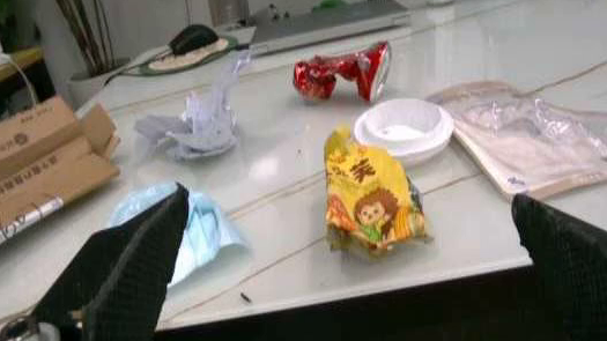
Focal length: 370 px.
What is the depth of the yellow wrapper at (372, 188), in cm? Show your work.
Physical span ≈ 6.8 cm
Endpoints: (326, 190), (416, 188)
Span in the image = √((416 - 326)² + (190 - 188)²) = 90 px
Depth = focal length × physical span / span in the image = 370 × 6.8 / 90 = 28.0 cm
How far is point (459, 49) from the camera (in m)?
0.56
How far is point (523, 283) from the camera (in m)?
0.25
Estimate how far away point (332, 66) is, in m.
0.47
